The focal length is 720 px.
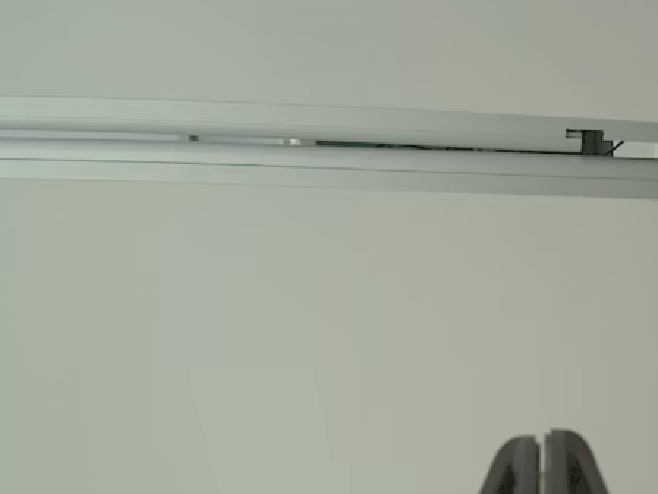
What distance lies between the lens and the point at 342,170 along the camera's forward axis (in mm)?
728

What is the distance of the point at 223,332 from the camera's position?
32.59 inches

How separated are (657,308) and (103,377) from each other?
2.008 ft

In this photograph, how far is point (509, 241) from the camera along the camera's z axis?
2.344 feet

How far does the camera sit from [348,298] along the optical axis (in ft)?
2.565

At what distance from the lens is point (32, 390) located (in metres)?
0.911

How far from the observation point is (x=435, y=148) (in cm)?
72.0

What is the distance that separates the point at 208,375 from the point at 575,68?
19.87 inches

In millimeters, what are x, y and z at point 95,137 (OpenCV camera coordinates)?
(-208, -95, 785)

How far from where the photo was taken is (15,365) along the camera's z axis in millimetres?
904

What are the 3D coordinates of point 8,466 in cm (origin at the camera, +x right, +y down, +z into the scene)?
(-38.1, 27.0, 96.3)

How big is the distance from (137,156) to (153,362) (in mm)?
228

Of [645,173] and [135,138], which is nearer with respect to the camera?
[645,173]

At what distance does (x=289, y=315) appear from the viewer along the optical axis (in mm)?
803

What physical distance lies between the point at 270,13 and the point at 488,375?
399 mm

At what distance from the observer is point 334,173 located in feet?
2.398

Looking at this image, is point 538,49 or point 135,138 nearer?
point 538,49

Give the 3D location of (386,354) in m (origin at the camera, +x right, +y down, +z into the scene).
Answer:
(0.057, 0.114, 0.794)

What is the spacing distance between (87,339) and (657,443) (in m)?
0.636

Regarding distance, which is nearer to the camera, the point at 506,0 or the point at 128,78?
the point at 506,0

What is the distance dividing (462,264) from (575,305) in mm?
123
